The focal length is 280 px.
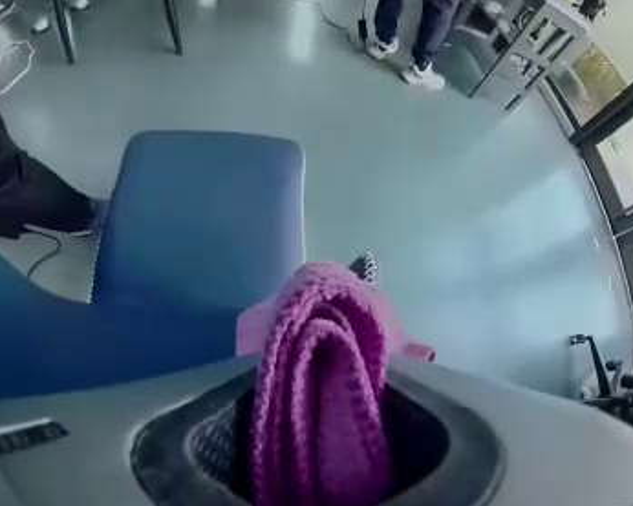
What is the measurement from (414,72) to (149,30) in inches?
62.49

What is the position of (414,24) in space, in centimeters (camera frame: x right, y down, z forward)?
(78.1, -178.7, 166.3)

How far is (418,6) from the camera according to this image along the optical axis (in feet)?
5.96

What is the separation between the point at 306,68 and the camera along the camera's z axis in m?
1.26

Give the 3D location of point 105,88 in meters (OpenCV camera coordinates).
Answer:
(-1.025, -0.751, 0.986)

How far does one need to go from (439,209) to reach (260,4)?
1.73 meters

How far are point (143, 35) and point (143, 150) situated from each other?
52.23 inches

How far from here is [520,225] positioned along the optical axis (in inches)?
49.19

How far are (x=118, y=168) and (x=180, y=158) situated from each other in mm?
656

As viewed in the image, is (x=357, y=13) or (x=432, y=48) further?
(x=357, y=13)

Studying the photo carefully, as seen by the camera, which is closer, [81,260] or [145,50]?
[81,260]

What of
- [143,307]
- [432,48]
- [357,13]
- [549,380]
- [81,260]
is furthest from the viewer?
[357,13]

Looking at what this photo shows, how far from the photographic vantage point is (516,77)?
1.65m

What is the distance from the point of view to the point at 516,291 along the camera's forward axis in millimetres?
1129

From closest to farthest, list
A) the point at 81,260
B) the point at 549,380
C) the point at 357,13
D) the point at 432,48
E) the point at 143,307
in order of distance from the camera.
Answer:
the point at 143,307, the point at 81,260, the point at 549,380, the point at 432,48, the point at 357,13

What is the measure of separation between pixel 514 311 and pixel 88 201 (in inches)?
67.10

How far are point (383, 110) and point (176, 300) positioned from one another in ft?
4.27

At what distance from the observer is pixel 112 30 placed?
1.09 m

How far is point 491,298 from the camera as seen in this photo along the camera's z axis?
3.580 feet

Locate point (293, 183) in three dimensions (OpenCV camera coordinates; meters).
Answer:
(-0.048, -0.142, 0.552)

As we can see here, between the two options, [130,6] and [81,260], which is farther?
[130,6]

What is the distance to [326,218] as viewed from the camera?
3.429 ft

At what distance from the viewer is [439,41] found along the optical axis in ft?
3.82
